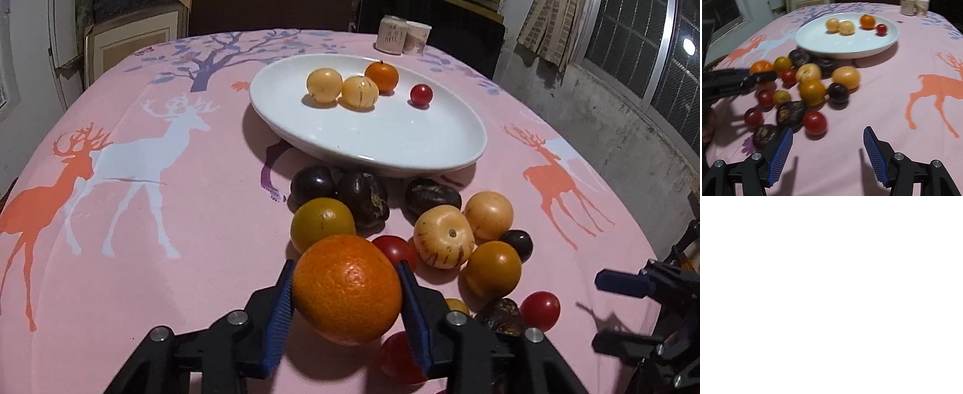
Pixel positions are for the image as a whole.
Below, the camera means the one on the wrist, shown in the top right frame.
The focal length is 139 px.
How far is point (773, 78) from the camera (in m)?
0.21
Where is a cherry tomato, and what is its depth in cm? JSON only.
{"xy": [815, 122], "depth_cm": 15.4}
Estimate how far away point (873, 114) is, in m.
0.18
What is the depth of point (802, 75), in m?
0.21
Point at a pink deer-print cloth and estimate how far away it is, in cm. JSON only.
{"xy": [941, 84], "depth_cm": 18.6}
